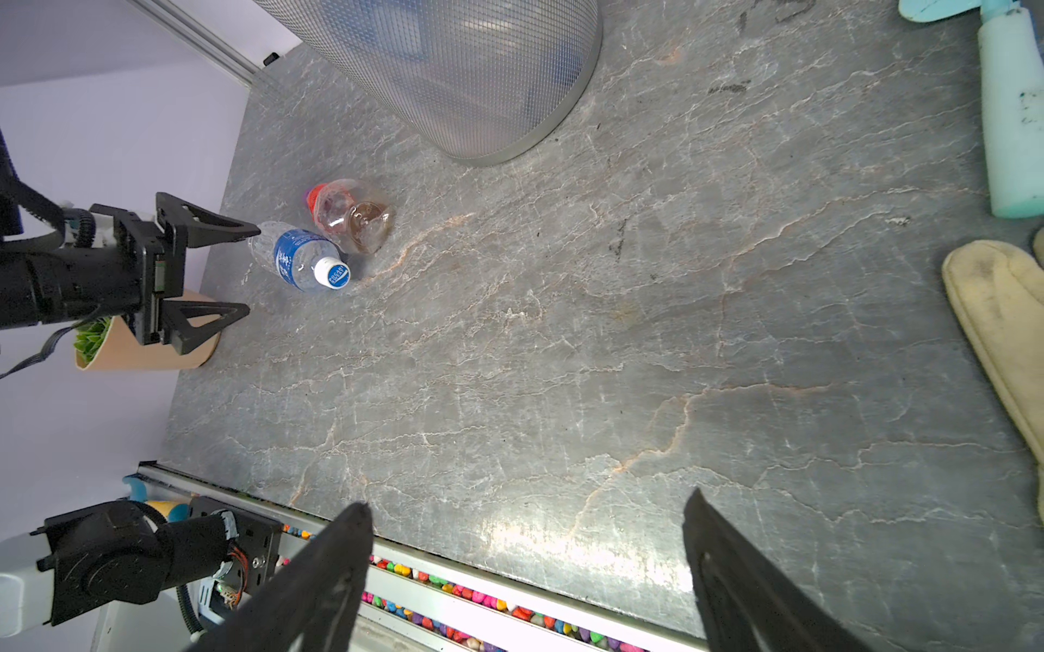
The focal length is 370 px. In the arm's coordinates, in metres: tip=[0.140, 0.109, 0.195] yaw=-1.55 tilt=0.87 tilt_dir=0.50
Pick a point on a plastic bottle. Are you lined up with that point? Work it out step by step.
Plastic bottle: at (291, 252)
Going straight down, the gripper lands at: (652, 462)
Offset right in the picture ≈ -0.362 m
Offset up in the picture ≈ 0.200 m
Picture right, in the arm's axes = (cos(yaw), sin(yaw)) = (cos(-1.55), sin(-1.55)) = (0.021, -1.000)
Picture up, in the arm's axes = (-sin(yaw), cos(yaw)) = (1.000, 0.021)
Move = offset right × picture right + offset up × picture up = -0.362 × (0.021, -1.000) + 0.200 × (1.000, 0.021) = (0.192, 0.366) m
New position = tip + move = (0.140, 0.109) + (0.192, 0.366) = (0.332, 0.475) m
Distance to move = √(0.192² + 0.366²) = 0.413 m
Lined up (within 0.02 m)? 0.413 ≥ 0.02, so no
